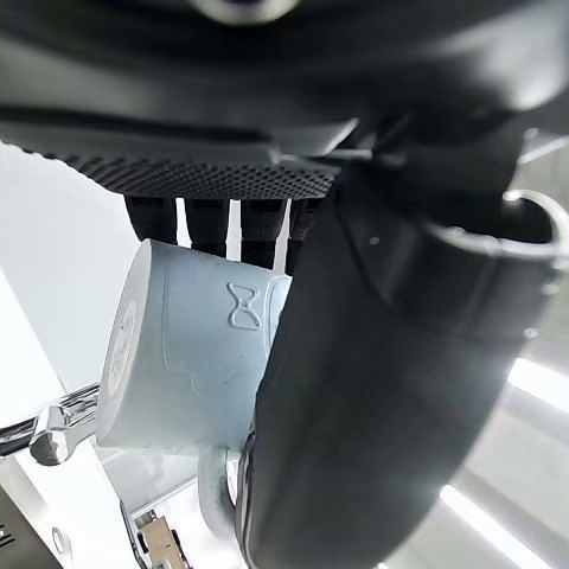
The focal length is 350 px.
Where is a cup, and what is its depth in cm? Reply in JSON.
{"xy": [184, 357], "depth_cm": 10.2}
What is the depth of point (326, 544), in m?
0.064
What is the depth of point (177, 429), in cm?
9.8
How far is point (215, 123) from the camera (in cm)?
5.0
